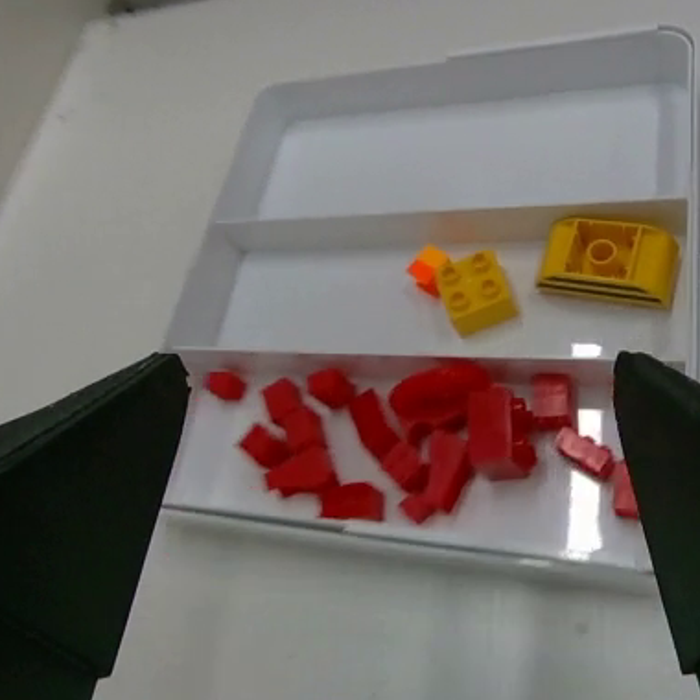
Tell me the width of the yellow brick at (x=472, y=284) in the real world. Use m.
approx. 0.032 m
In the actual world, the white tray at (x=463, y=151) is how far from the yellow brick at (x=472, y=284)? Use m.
approx. 0.104 m
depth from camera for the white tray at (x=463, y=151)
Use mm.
approx. 422 mm
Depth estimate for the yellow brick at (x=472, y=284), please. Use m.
approx. 0.353 m
